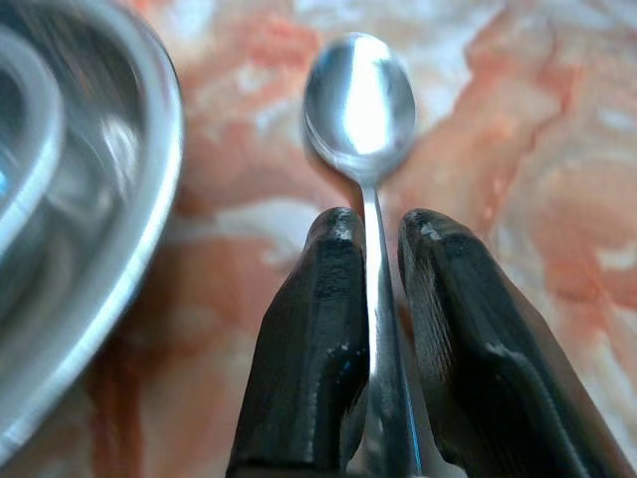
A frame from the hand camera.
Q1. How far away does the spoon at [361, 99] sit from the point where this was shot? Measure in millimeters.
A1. 136 mm

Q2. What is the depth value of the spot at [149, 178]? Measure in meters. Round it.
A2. 0.08 m

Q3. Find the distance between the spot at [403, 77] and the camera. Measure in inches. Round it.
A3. 6 in

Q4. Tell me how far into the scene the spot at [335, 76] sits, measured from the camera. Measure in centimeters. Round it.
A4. 14 cm

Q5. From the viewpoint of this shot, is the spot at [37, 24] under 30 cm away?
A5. yep

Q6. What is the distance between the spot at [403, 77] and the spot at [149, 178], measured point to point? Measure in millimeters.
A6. 106 mm

